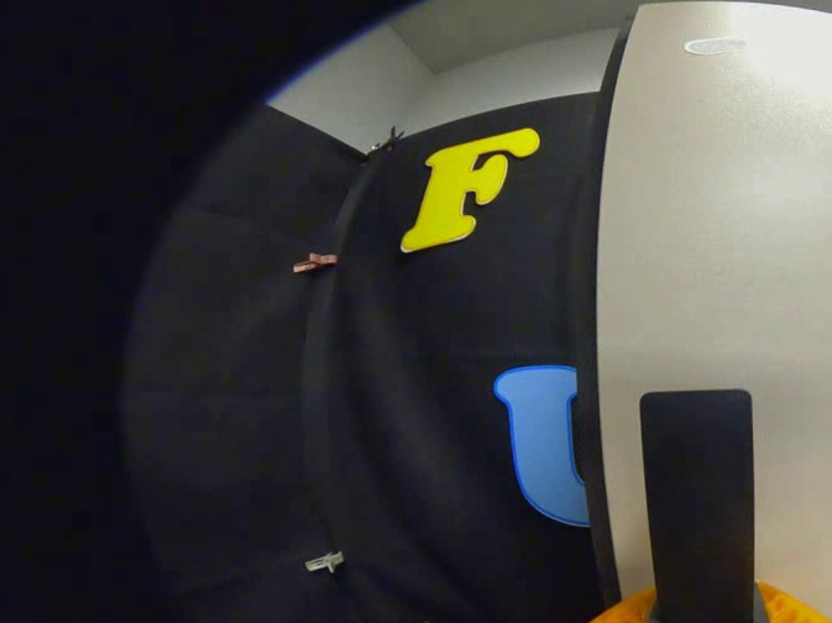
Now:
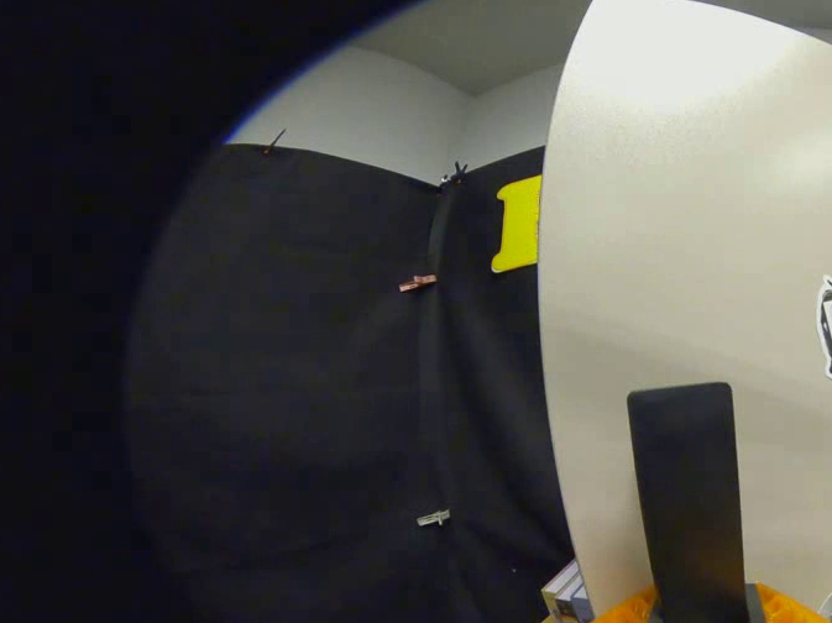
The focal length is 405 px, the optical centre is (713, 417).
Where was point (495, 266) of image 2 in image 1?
[405, 244]
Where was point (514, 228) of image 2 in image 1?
[437, 199]
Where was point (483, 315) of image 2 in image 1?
[383, 306]
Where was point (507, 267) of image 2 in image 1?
[418, 246]
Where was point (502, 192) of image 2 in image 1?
[432, 158]
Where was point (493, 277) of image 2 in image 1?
[401, 259]
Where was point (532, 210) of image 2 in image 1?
[463, 179]
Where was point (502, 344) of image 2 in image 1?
[400, 341]
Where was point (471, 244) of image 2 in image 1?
[384, 218]
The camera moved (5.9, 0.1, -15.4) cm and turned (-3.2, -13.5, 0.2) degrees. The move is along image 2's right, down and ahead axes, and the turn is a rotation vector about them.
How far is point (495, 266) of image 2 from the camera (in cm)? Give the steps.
Match in image 1: (405, 244)
Lens distortion: too large to triangulate
Depth ≈ 83.8 cm
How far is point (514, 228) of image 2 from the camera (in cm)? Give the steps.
Match in image 1: (437, 199)
Lens distortion: too large to triangulate
Depth ≈ 81.9 cm
